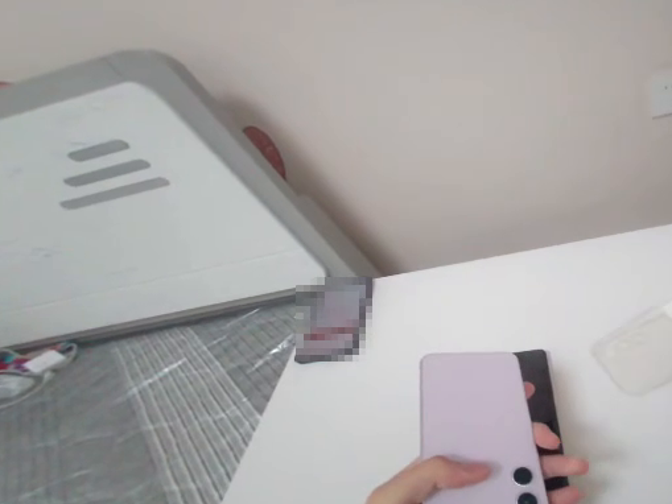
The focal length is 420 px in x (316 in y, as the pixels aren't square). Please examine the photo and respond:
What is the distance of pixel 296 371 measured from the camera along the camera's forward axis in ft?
1.727

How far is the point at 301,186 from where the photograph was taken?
36.61 inches

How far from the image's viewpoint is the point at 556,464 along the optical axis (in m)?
0.216

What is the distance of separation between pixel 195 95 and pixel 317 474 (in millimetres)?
674

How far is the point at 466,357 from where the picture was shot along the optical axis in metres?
0.278

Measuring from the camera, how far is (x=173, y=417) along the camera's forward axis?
855 millimetres

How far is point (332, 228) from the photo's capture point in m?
0.924

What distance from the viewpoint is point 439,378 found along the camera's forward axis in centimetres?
27.0

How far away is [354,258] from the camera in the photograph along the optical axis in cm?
95.4

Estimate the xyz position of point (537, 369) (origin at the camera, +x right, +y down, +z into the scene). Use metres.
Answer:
(0.179, 0.146, 0.351)

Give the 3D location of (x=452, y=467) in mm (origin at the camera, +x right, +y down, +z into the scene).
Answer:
(60, 155, 217)

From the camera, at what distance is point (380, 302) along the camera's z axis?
572 millimetres

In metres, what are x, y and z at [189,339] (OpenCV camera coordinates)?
(-0.286, 0.250, 1.069)
